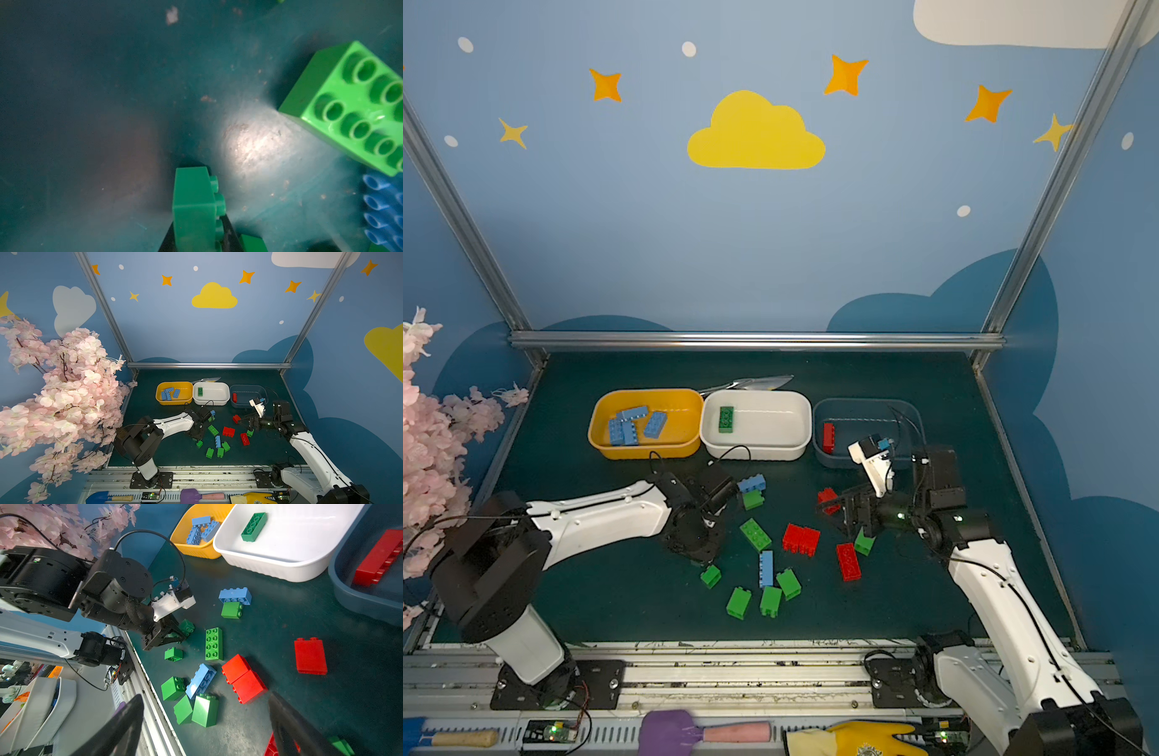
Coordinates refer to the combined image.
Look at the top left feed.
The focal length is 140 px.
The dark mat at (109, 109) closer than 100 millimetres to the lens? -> Yes.
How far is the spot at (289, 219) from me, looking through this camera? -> 10.5 centimetres.
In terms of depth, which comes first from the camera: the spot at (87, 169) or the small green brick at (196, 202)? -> The small green brick at (196, 202).
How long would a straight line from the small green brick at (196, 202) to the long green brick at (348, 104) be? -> 7.8 centimetres.
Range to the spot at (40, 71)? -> 7.2 centimetres.
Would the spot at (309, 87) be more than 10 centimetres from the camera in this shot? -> No.
